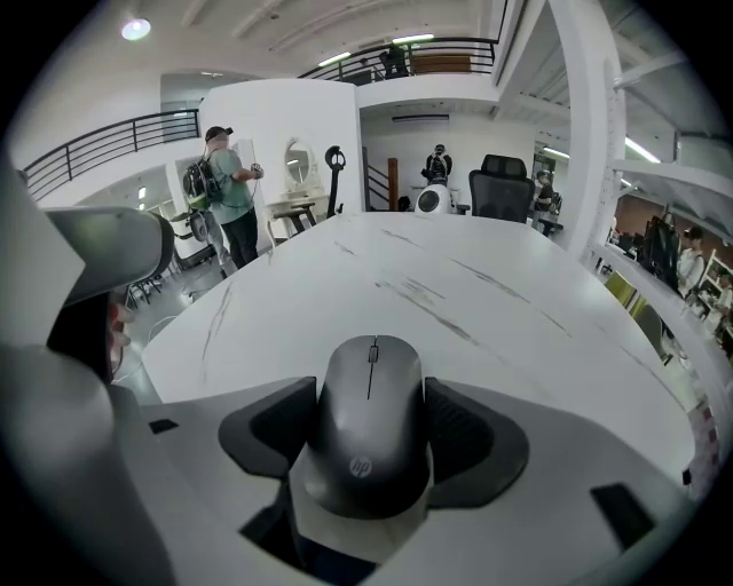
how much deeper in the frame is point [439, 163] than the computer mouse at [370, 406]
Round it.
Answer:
9 ft
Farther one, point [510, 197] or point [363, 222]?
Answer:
Point [510, 197]
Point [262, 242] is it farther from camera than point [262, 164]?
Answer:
Yes
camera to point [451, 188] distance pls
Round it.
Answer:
11 ft
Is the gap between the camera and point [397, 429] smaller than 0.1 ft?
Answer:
No
